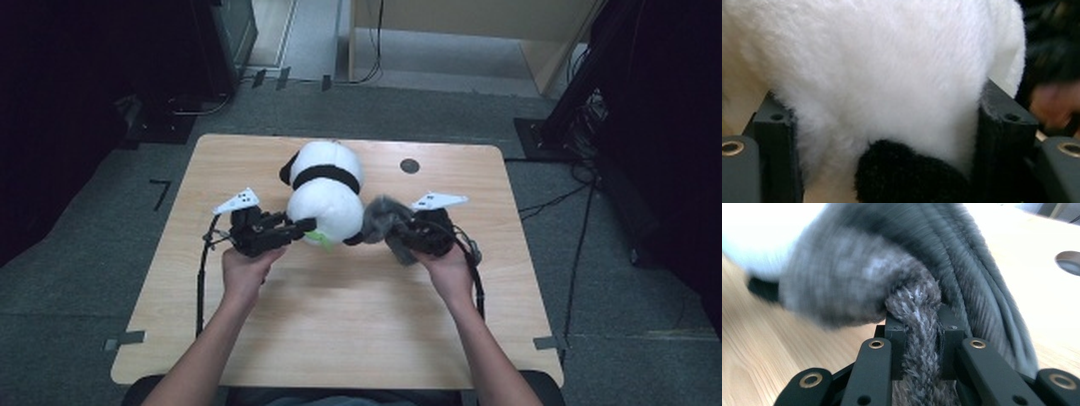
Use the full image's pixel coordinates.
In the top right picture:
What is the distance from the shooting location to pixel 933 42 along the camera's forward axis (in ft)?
0.269

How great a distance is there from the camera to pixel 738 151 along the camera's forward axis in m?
0.065

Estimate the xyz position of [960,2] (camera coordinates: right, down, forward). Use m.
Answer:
(0.014, -0.024, 0.085)

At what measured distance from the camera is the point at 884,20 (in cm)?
7.8

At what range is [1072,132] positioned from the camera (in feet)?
1.013

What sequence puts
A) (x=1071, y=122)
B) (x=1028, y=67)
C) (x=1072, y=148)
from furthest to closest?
(x=1071, y=122)
(x=1028, y=67)
(x=1072, y=148)

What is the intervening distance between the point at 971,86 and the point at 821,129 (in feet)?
0.129

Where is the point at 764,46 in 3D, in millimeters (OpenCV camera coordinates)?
(-34, -13, 78)

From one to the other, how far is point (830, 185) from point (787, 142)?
0.019 m

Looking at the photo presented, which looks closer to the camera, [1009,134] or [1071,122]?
[1009,134]

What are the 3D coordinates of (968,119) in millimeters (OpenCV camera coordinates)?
(17, 4, 88)

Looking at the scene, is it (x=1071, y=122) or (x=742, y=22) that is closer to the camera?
(x=742, y=22)

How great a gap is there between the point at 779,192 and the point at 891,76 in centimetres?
4.0

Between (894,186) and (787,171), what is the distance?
0.026 m

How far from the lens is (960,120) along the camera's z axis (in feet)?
0.288

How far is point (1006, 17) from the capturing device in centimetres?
10.8

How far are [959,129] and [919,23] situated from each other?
2.9cm

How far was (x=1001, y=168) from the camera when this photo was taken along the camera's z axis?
8.3 centimetres

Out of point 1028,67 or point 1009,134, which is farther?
point 1028,67

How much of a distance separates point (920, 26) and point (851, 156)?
0.036 metres

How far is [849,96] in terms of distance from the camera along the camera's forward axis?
81 millimetres

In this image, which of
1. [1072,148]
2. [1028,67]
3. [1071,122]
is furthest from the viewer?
[1071,122]

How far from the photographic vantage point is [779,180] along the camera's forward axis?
3.06 inches
